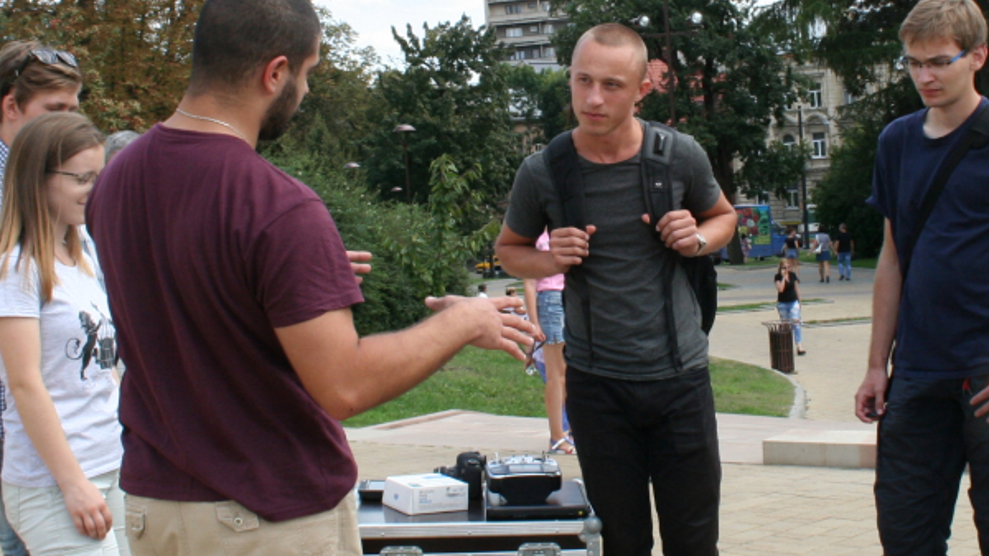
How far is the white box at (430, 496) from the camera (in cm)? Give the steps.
Edge pixels: (382, 496), (468, 490)
Real span ≈ 27.3 cm
Span in pixels = √((468 - 382)² + (496 - 490)²) = 86 px
Focal length ≈ 1340 px
Distance from the camera = focal length · real span / span in pixels = 1340 · 27.3 / 86 = 425.4 cm
